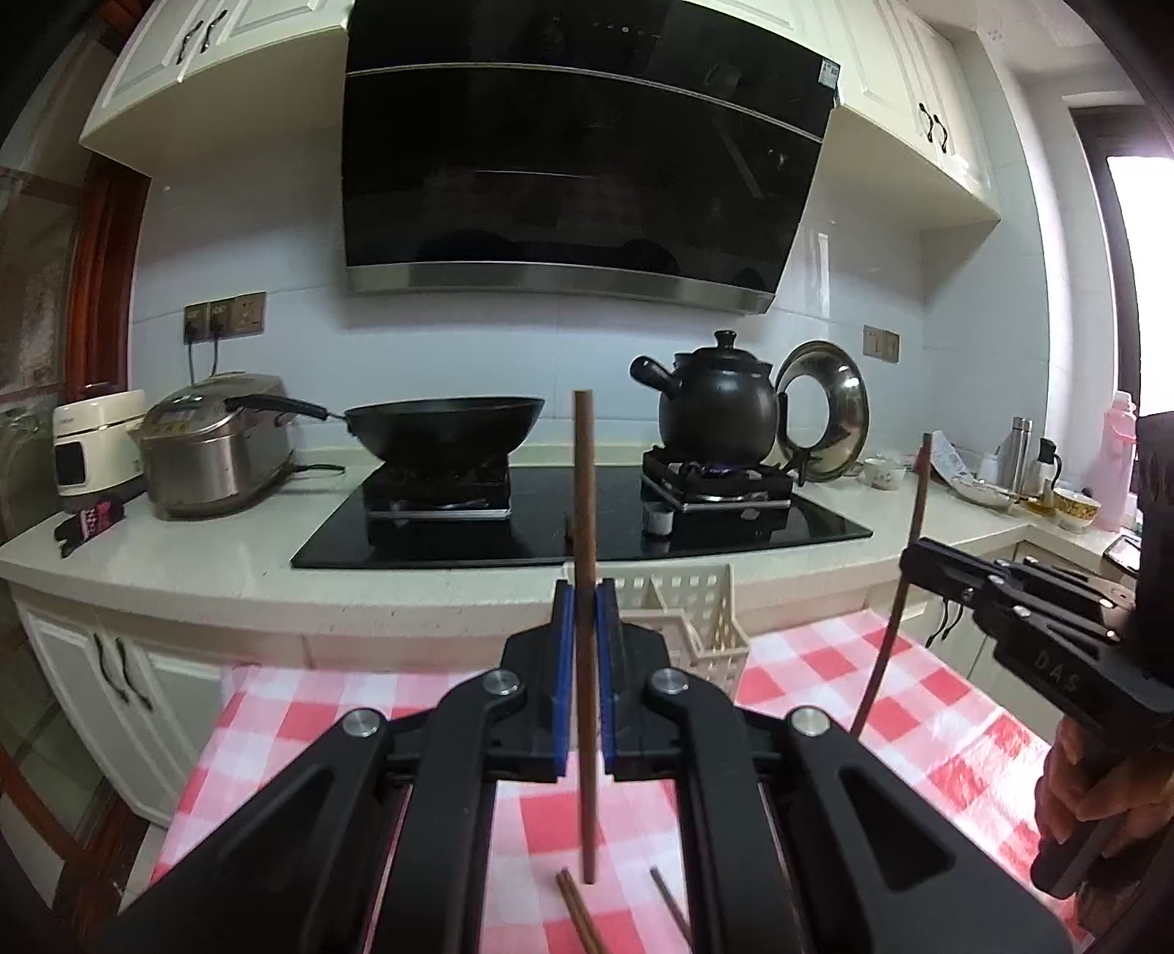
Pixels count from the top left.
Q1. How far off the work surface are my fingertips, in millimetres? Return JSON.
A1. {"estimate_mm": 243}

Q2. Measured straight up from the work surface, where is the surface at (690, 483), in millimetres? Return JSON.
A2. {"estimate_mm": 141}

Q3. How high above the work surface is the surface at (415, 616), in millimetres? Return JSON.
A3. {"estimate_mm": 82}

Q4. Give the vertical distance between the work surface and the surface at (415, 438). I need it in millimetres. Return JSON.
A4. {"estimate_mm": 217}

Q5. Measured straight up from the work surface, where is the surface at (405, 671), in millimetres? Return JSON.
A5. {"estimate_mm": 0}

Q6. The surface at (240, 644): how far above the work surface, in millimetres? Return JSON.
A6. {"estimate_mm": 23}

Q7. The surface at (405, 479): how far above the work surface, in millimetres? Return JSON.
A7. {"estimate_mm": 153}

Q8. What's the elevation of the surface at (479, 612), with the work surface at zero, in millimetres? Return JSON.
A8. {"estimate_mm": 86}

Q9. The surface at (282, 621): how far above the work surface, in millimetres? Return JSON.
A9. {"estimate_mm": 72}

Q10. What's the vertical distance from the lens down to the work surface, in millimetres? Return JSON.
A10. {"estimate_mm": 310}

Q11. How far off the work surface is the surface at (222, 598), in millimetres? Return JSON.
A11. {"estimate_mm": 94}

